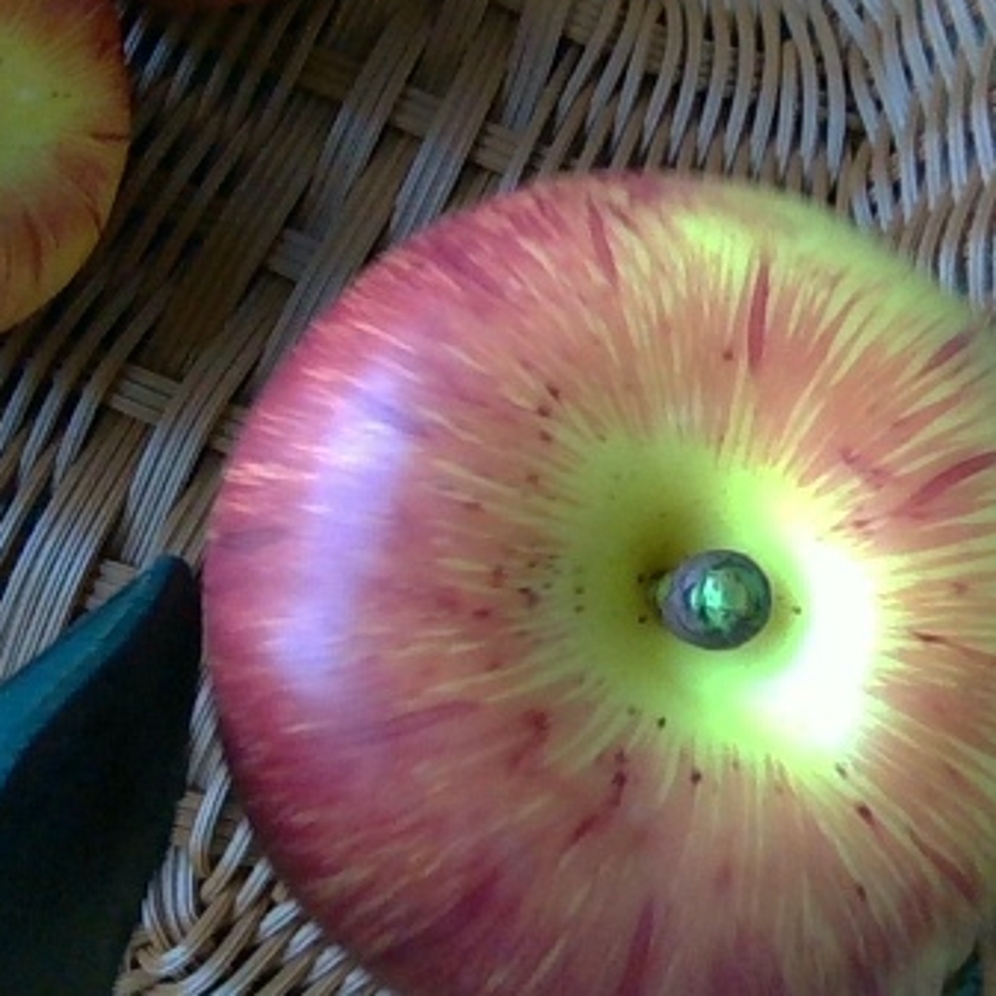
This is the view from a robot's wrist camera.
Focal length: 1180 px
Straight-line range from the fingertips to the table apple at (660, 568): 0.02 m.
